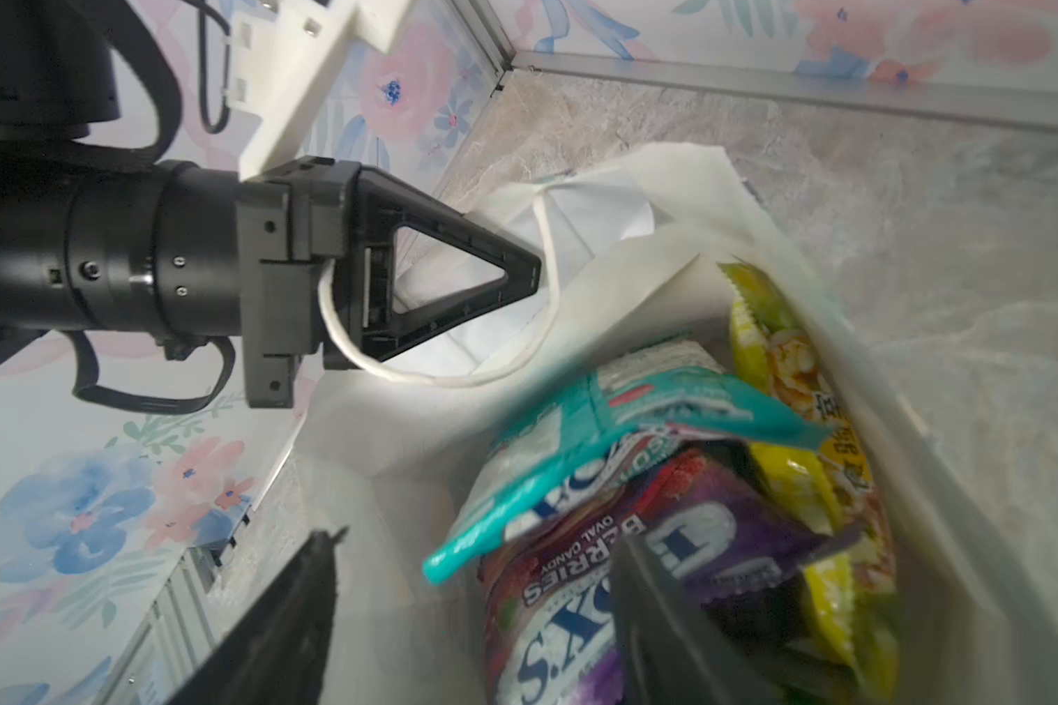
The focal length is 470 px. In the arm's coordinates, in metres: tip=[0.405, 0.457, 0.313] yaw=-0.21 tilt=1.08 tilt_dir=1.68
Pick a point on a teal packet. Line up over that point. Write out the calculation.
Teal packet: pixel (623, 417)
Where the gripper would land: (584, 566)
Offset right in the image ≈ 0.023 m
Offset up in the image ≈ 0.038 m
Image right, in the arm's axes = (cos(yaw), sin(yaw)) = (cos(-0.21), sin(-0.21)) = (0.978, -0.208)
Image up, in the arm's axes = (-sin(yaw), cos(yaw)) = (0.208, 0.978)
Move = offset right × image right + offset up × image up = 0.023 × (0.978, -0.208) + 0.038 × (0.208, 0.978) = (0.030, 0.032) m
Goal = tip + move = (0.405, 0.457) + (0.030, 0.032) = (0.435, 0.489) m
Length of the move = √(0.030² + 0.032²) = 0.044 m
Lined up to begin with (within 0.02 m)? 0.044 ≥ 0.02, so no
